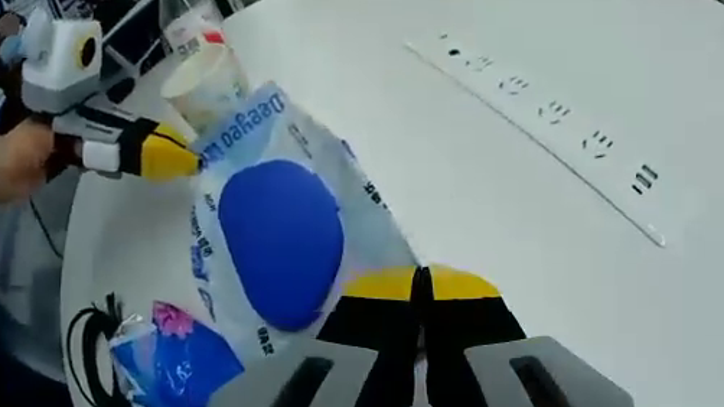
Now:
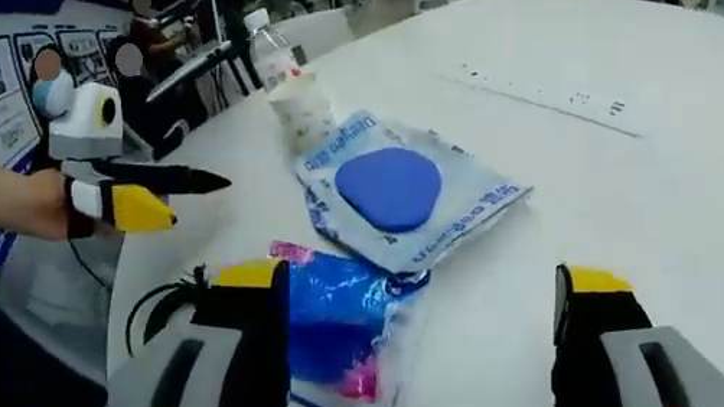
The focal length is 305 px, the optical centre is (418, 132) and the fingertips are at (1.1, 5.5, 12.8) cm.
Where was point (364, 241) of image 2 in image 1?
[236, 332]
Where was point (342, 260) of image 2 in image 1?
[222, 344]
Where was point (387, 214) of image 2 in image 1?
[261, 296]
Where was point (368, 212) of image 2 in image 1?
[243, 284]
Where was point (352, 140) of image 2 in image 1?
[251, 132]
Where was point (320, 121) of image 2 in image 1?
[228, 93]
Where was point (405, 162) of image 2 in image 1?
[302, 195]
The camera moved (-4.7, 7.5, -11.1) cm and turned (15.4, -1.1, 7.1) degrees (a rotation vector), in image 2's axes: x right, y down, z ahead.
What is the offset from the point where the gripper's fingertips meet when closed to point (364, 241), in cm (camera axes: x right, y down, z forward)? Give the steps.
Match in image 1: (236, 332)
Lens distortion: too large to triangulate
Depth ≈ 20.2 cm
Right of the camera ≈ -3.8 cm
Down from the camera ≈ 7.7 cm
From the fingertips = (right, down, depth) - fingertips = (-3.8, 7.7, 20.2) - (1.1, 5.5, 12.8) = (-4.9, 2.2, 7.4) cm
Would the fingertips close on that exact spot? no
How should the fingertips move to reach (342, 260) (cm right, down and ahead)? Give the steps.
Match in image 1: (222, 344)
Lens distortion: too large to triangulate
Depth ≈ 19.3 cm
Right of the camera ≈ -5.3 cm
Down from the camera ≈ 8.9 cm
From the fingertips = (right, down, depth) - fingertips = (-5.3, 8.9, 19.3) - (1.1, 5.5, 12.8) = (-6.4, 3.4, 6.5) cm
Would the fingertips close on that exact spot? no
